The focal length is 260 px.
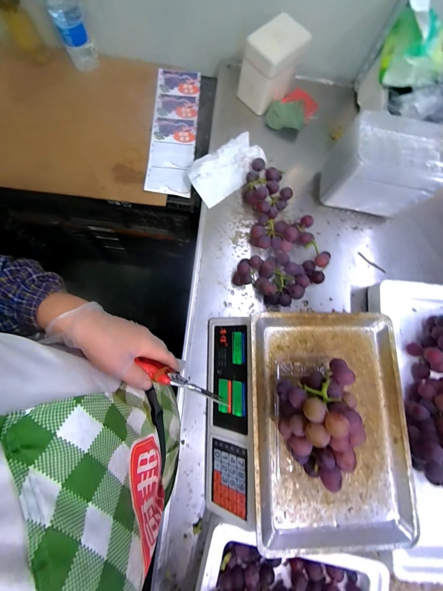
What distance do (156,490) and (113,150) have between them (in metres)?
0.689

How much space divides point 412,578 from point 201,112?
3.368 feet

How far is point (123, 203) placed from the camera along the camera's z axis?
0.639 m

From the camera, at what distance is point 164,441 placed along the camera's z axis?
39.5 cm

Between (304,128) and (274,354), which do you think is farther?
(304,128)

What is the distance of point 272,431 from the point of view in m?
0.422

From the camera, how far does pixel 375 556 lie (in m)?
0.447

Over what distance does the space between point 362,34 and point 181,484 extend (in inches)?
38.55

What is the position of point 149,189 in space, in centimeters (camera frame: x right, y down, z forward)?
(-17.2, -25.5, 61.6)

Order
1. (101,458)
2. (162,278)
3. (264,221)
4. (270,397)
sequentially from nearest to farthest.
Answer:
(101,458) < (270,397) < (264,221) < (162,278)

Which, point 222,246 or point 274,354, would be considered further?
point 222,246

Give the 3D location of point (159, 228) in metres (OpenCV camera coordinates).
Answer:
(-0.191, -0.208, 0.796)

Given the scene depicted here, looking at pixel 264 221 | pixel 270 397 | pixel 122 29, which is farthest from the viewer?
pixel 122 29

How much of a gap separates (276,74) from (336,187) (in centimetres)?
25.9

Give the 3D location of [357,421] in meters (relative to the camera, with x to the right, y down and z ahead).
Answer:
(0.169, 0.157, 0.341)

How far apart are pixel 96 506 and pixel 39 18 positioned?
0.969 m

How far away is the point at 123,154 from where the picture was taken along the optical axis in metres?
0.628

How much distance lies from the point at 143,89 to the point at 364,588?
1.099m

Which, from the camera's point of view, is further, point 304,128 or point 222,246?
point 304,128

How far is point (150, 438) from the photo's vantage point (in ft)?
1.109

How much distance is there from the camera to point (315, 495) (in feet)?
1.351

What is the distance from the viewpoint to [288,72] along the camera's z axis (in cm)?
55.8

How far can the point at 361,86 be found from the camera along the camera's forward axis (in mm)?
630
